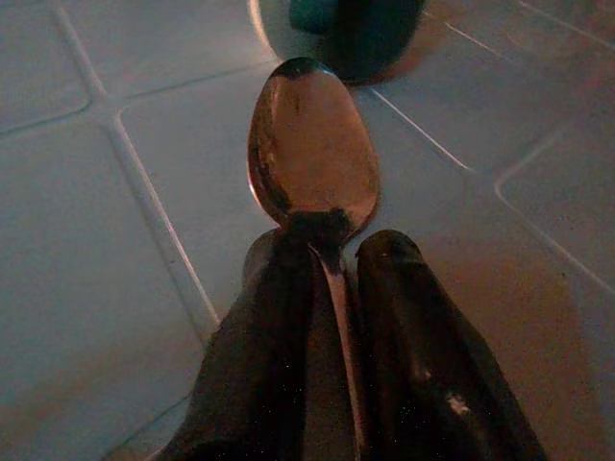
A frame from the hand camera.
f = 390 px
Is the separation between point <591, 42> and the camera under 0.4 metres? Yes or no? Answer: Yes.
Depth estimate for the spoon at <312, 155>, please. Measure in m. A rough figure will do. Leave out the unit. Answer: 0.13
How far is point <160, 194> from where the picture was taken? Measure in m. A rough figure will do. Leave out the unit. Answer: 0.11
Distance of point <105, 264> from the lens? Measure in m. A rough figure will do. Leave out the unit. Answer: 0.10
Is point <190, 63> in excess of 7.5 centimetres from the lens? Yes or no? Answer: Yes.
